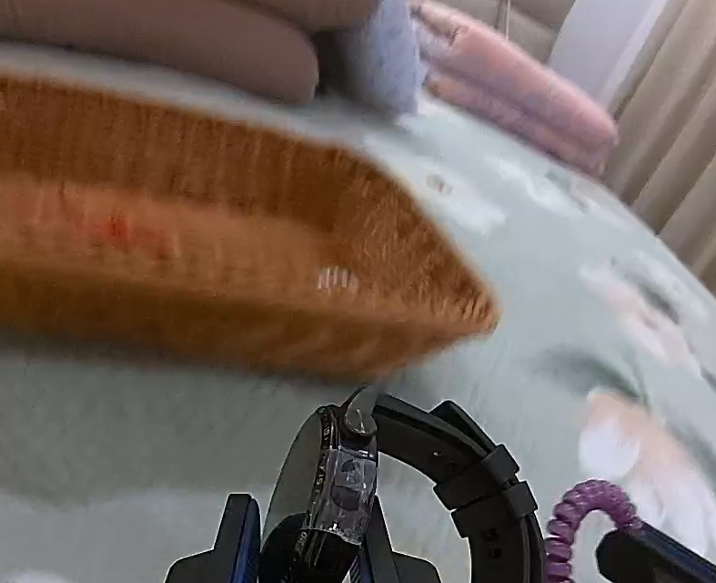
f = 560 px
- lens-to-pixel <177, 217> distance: 31 centimeters.
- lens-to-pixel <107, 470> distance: 17 centimeters.
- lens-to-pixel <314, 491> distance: 9 centimeters.
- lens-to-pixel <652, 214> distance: 189 centimeters.
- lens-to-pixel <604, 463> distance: 32 centimeters.
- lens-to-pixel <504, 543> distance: 11 centimeters.
